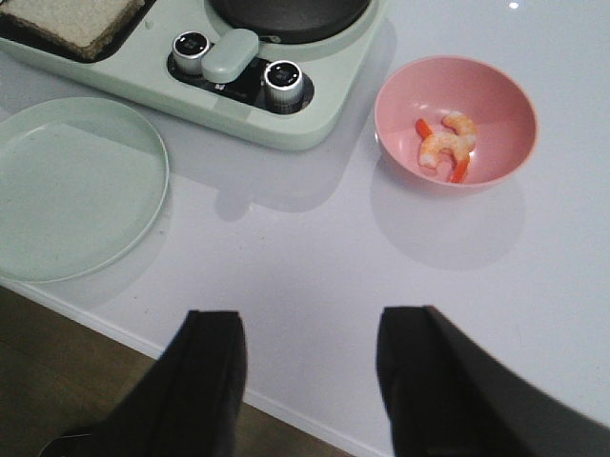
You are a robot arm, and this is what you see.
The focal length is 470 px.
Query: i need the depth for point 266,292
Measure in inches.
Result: 15.3
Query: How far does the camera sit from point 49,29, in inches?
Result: 16.3
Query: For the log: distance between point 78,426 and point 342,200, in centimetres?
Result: 95.7
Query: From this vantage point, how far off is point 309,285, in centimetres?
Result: 39.2
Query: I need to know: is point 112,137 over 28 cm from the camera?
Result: yes
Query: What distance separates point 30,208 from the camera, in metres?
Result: 0.415
